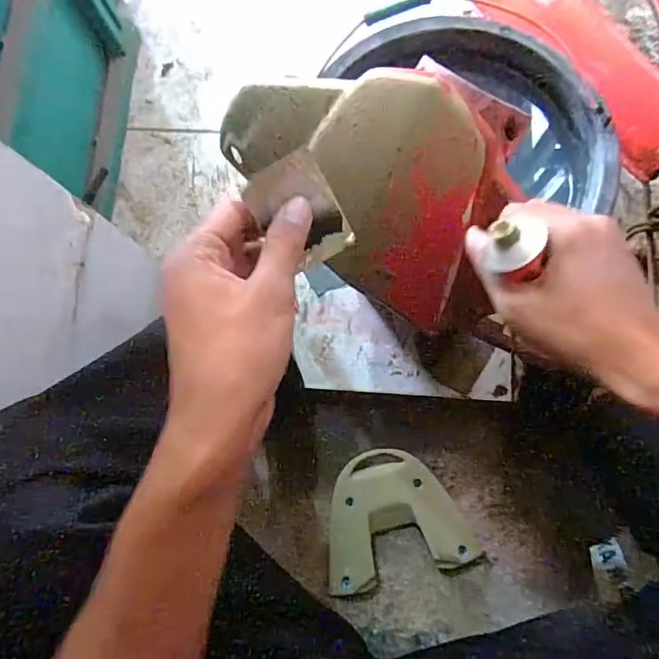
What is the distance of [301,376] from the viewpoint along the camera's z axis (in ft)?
2.402

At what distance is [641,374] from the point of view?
0.259m

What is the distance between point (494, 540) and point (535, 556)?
0.054 metres

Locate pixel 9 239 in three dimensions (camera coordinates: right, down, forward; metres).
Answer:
(-0.217, -0.060, 0.333)

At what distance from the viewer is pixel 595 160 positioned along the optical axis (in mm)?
510

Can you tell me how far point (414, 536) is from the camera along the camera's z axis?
2.323 feet

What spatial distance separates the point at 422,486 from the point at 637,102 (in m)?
0.536

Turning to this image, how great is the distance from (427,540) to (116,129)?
0.780 m

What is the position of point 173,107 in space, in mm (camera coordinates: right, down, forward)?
(-256, -365, 811)

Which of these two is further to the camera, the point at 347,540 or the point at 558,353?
the point at 347,540

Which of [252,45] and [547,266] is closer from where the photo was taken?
[547,266]

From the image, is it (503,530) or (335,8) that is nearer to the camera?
(503,530)

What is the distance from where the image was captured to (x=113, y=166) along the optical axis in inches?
30.94

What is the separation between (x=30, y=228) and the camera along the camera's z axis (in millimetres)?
353

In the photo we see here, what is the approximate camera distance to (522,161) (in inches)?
22.49

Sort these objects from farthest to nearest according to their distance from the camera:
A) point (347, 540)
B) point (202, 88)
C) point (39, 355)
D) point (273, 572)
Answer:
1. point (202, 88)
2. point (347, 540)
3. point (273, 572)
4. point (39, 355)

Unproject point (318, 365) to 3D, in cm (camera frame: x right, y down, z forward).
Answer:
(-1.6, 5.3, 73.6)

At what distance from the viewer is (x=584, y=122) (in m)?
0.515

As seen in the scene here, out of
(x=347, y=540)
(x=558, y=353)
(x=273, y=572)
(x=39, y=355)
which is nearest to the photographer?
(x=558, y=353)

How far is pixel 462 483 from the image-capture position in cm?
72.9

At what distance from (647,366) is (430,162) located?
0.624 ft

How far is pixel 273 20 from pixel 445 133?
2.206 feet

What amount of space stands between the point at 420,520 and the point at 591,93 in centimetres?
56.1
